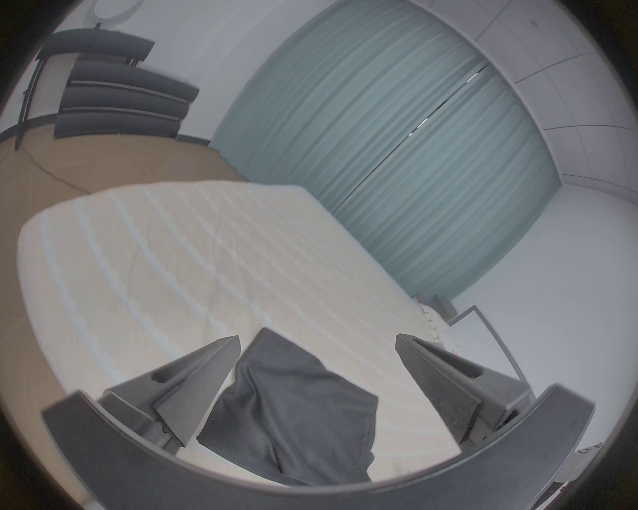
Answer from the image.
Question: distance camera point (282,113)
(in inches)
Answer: 52.4in.

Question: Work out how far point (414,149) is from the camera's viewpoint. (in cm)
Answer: 125.0cm.

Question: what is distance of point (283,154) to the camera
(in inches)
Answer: 59.0in.

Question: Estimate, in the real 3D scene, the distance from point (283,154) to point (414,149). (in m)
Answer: 1.204m.

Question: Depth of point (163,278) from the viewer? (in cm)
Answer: 21.2cm.

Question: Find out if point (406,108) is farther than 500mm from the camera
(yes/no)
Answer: Yes.

